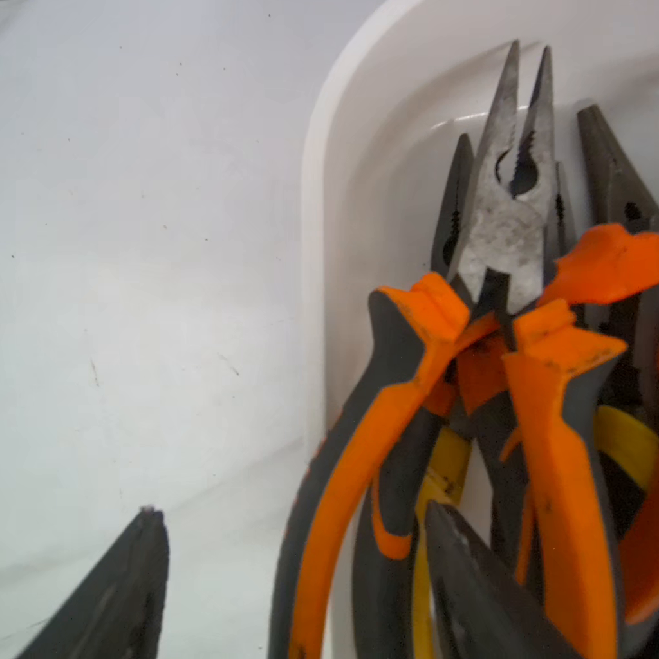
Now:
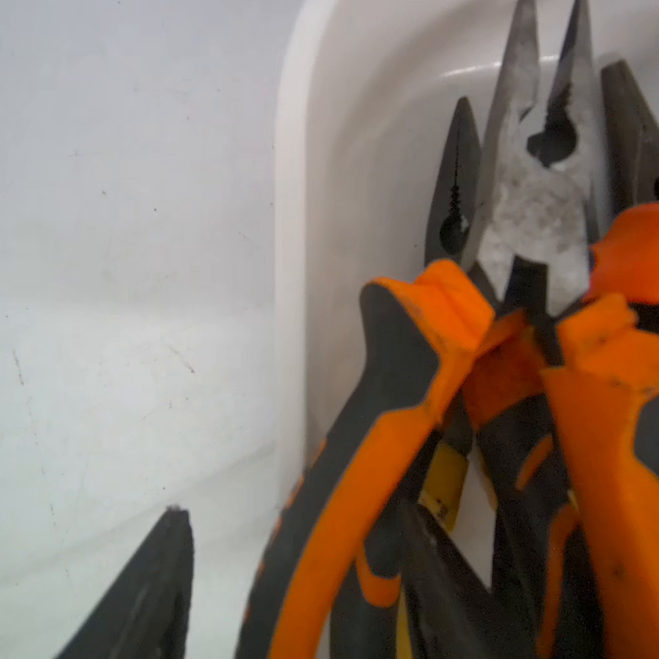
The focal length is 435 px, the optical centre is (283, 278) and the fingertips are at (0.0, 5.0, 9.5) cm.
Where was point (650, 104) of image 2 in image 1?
[620, 141]
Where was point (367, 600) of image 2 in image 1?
[382, 553]
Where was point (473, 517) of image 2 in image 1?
[475, 492]
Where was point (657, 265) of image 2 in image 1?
[604, 274]
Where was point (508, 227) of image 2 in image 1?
[481, 245]
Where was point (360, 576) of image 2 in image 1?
[375, 533]
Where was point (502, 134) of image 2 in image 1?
[481, 172]
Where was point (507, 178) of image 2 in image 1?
[483, 206]
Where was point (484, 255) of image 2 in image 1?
[463, 268]
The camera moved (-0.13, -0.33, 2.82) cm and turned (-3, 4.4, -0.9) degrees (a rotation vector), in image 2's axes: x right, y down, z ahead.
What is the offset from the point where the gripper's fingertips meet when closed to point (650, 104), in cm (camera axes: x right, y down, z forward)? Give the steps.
Same point in image 1: (620, 141)
Lens distortion: small
Without the rotation = (620, 141) rotated by (3, -4.4, 0.9) degrees = (577, 129)
Parallax in x = 577 − 650 = -73 px
Pixels from centre = 577 − 283 = 294 px
Depth = (focal length × move right − pixels from centre × move ahead) ÷ parallax = (435 × (-0.13) − 294 × 2.82) ÷ (-73) = (-56.55 − 829.08) ÷ (-73) = -885.63 ÷ (-73) = 12.1 cm
Right of the camera ≈ 10.2 cm
Down from the camera ≈ -4.6 cm
From the fingertips = (right, down, depth) − fingertips = (10.2, -4.6, 12.1) − (0.0, 5.0, 9.5) = (10.2, -9.6, 2.6) cm
If I closed now, would that point be between the fingertips? no
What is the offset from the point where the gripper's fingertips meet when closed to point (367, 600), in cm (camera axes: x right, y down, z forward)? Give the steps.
Same point in image 1: (382, 553)
Lens distortion: small
Without the rotation = (382, 553) rotated by (3, -4.4, 0.9) degrees = (341, 520)
Parallax in y = 520 − 600 = -80 px
Pixels from centre = 520 − 278 = 242 px
Depth = (focal length × move down − pixels from centre × move ahead) ÷ parallax = (435 × (-0.33) − 242 × 2.82) ÷ (-80) = (-143.55 − 682.44) ÷ (-80) = -825.99 ÷ (-80) = 10.3 cm
Right of the camera ≈ 2.0 cm
Down from the camera ≈ 7.2 cm
From the fingertips = (right, down, depth) − fingertips = (2.0, 7.2, 10.3) − (0.0, 5.0, 9.5) = (2.0, 2.2, 0.8) cm
If I closed now, would that point be between the fingertips? no
